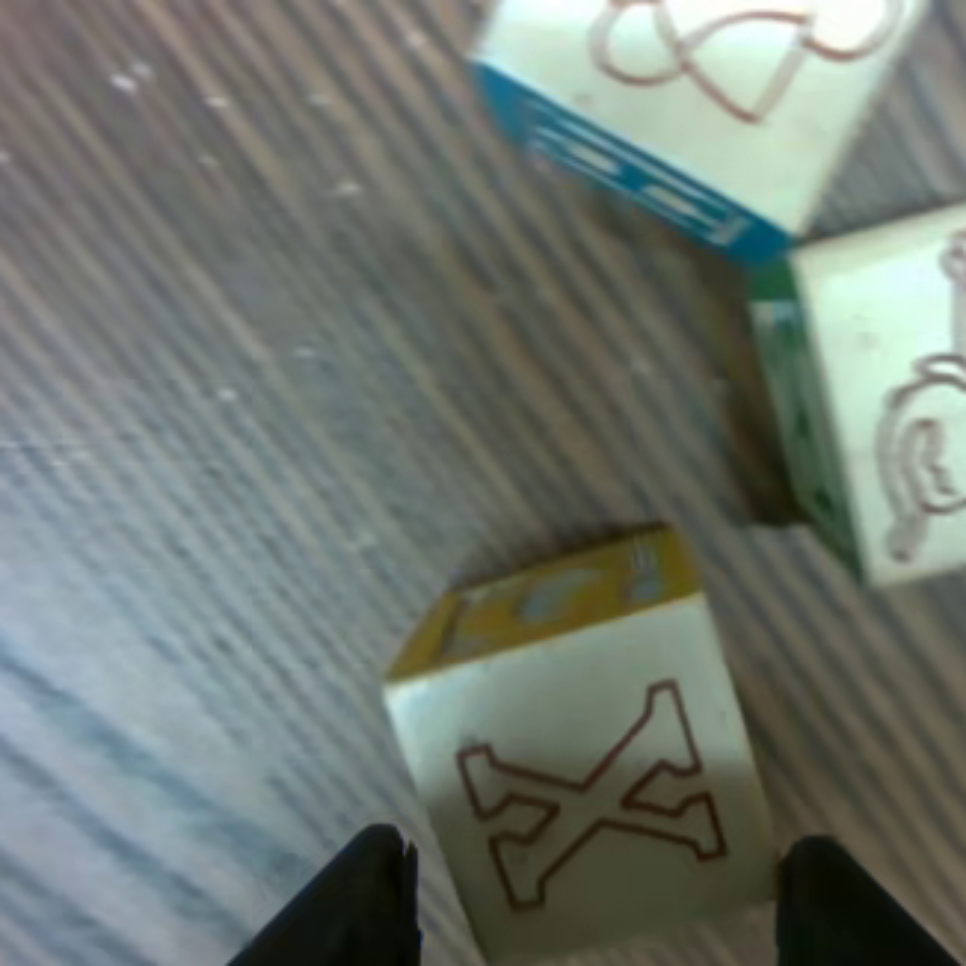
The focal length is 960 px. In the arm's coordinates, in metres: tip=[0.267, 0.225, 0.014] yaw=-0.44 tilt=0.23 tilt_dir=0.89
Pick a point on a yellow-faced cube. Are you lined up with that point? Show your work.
Yellow-faced cube: at (561, 694)
Where the gripper would land: (620, 881)
Error right in the image ≈ -0.006 m
Error up in the image ≈ 0.022 m
Image right, in the arm's axes = (cos(yaw), sin(yaw)) = (cos(-0.44), sin(-0.44)) = (0.905, -0.426)
Image up, in the arm's axes = (-sin(yaw), cos(yaw)) = (0.426, 0.905)
Move = error right × image right + error up × image up = -0.006 × (0.905, -0.426) + 0.022 × (0.426, 0.905) = (0.004, 0.022) m
Target = tip + move = (0.267, 0.225) + (0.004, 0.022) = (0.271, 0.247) m
Distance to move = √(0.004² + 0.022²) = 0.022 m
Lined up (within 0.02 m)? 0.022 ≥ 0.02, so no
